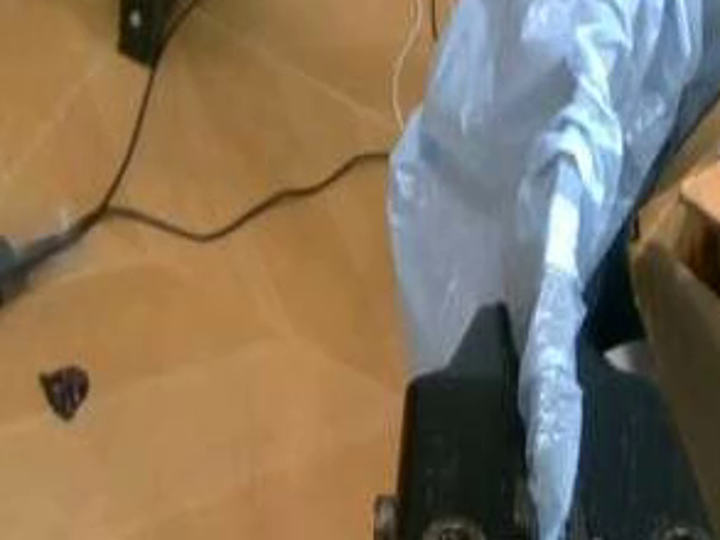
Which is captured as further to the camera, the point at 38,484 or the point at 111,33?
the point at 111,33

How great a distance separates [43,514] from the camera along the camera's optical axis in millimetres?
879

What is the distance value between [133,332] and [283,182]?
299mm

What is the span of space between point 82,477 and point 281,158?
0.484m

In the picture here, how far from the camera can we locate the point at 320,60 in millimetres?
1380

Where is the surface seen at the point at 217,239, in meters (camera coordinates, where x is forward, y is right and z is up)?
(1.126, -0.190, 0.029)

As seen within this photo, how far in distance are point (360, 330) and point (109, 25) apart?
0.537 m

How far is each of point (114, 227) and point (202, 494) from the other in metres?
0.319

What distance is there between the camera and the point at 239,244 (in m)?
1.133

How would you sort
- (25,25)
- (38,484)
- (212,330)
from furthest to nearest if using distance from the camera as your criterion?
1. (25,25)
2. (212,330)
3. (38,484)

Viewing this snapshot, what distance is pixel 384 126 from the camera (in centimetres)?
132.5

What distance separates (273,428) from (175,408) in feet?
0.386

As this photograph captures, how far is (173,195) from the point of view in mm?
1148

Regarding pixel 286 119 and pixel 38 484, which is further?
pixel 286 119

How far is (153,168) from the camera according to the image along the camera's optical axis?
1.163 m

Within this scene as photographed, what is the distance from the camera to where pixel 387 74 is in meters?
1.408

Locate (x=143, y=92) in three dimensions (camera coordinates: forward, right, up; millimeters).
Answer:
(1234, -312, 194)

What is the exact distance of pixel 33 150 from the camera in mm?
1125

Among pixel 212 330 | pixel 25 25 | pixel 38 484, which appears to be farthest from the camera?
pixel 25 25

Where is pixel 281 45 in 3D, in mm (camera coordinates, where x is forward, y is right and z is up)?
(1372, -124, 277)

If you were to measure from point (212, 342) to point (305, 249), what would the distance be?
188 mm

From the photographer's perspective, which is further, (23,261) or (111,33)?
(111,33)

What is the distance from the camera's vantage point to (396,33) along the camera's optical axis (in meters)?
1.477
